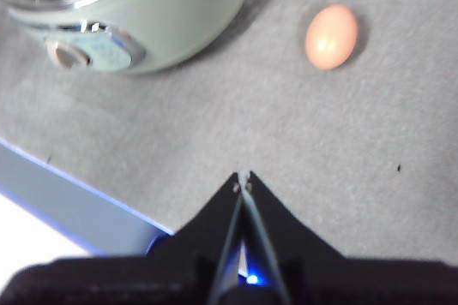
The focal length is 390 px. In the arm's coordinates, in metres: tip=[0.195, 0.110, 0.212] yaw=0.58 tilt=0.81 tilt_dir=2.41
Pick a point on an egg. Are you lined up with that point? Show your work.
Egg: pixel (331, 39)
Going straight down, the gripper lands at: (305, 236)
Gap right in the image ≈ 0.035 m
Gap up in the image ≈ 0.157 m
Image right, in the arm's axes = (cos(yaw), sin(yaw)) = (cos(0.58), sin(0.58)) = (0.836, 0.548)
Image up, in the arm's axes = (-sin(yaw), cos(yaw)) = (-0.548, 0.836)
Move = gap right × image right + gap up × image up = 0.035 × (0.836, 0.548) + 0.157 × (-0.548, 0.836) = (-0.057, 0.150) m
Goal = tip + move = (0.195, 0.110) + (-0.057, 0.150) = (0.138, 0.260) m
Distance to move = √((-0.057)² + 0.150²) = 0.160 m
Lined up (within 0.02 m)? 0.160 ≥ 0.02, so no
